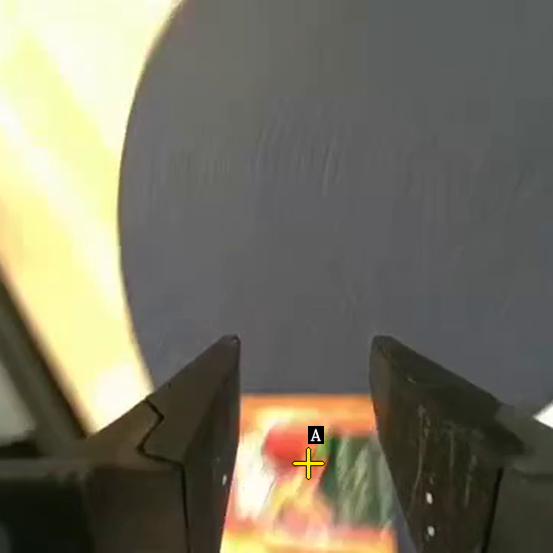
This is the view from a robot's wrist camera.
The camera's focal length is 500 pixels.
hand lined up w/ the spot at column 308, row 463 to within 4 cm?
no
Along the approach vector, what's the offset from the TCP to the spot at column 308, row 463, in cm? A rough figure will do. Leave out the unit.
8
